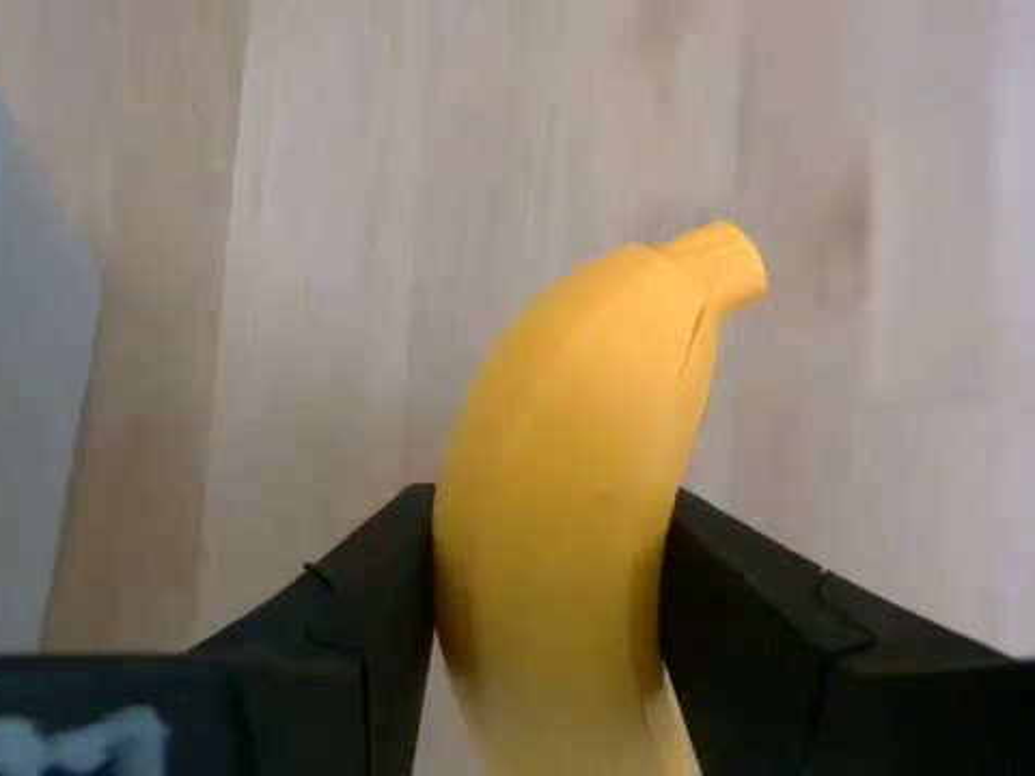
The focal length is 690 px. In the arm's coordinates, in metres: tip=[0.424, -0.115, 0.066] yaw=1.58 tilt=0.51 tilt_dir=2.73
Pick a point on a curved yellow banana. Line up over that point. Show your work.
Curved yellow banana: pixel (581, 462)
Going straight down, the gripper lands at: (537, 504)
Error right in the picture ≈ -0.002 m
Error up in the picture ≈ 0.007 m
Picture right, in the arm's axes = (cos(yaw), sin(yaw)) = (cos(1.58), sin(1.58)) = (-0.009, 1.000)
Picture up, in the arm's axes = (-sin(yaw), cos(yaw)) = (-1.000, -0.009)
Move = error right × picture right + error up × picture up = -0.002 × (-0.009, 1.000) + 0.007 × (-1.000, -0.009) = (-0.007, -0.002) m
New position = tip + move = (0.424, -0.115) + (-0.007, -0.002) = (0.417, -0.117) m
Length of the move = √((-0.007)² + (-0.002)²) = 0.007 m
Lined up to begin with (within 0.02 m)? 0.007 < 0.02, so yes
